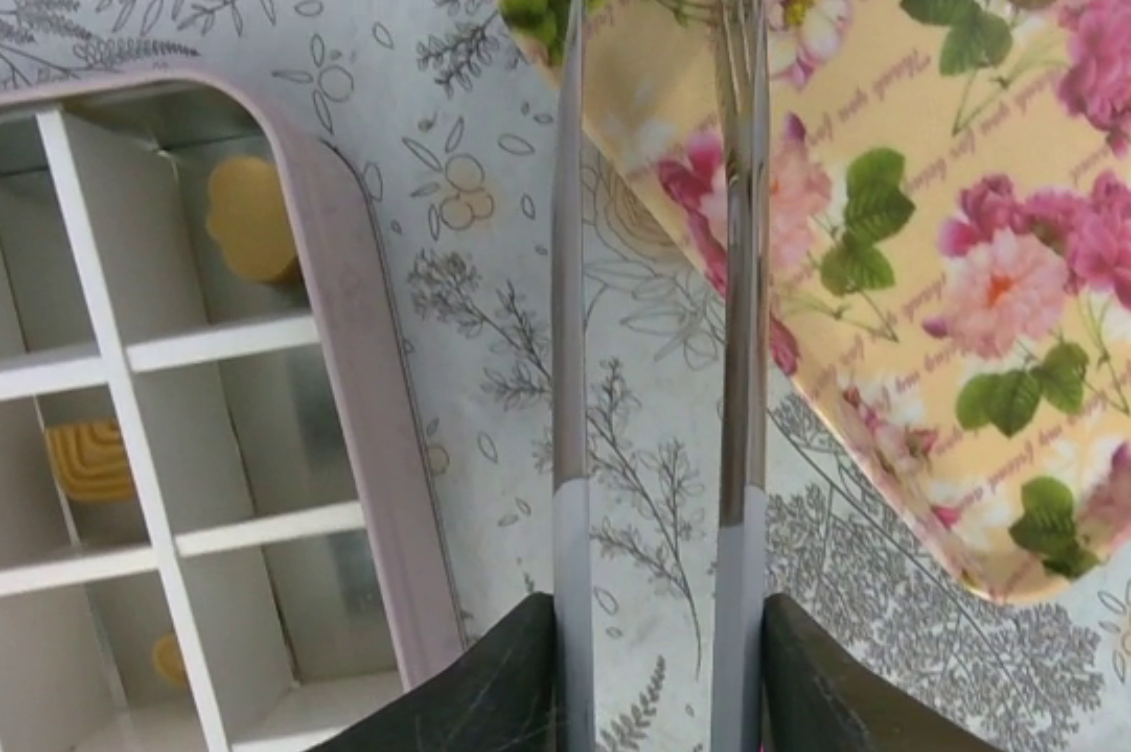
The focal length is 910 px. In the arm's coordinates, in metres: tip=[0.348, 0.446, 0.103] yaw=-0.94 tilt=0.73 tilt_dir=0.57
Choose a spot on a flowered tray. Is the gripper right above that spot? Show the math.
Flowered tray: pixel (1088, 266)
Going straight down, the gripper lands at: (641, 517)
Offset right in the image ≈ 0.116 m
Offset up in the image ≈ 0.065 m
Image right, in the arm's axes = (cos(yaw), sin(yaw)) = (cos(-0.94), sin(-0.94)) = (0.590, -0.808)
Image up, in the arm's axes = (-sin(yaw), cos(yaw)) = (0.808, 0.590)
Move = offset right × image right + offset up × image up = 0.116 × (0.590, -0.808) + 0.065 × (0.808, 0.590) = (0.121, -0.055) m
New position = tip + move = (0.348, 0.446) + (0.121, -0.055) = (0.469, 0.391) m
Length of the move = √(0.121² + (-0.055)²) = 0.133 m
Lined up (within 0.02 m)? 0.133 ≥ 0.02, so no
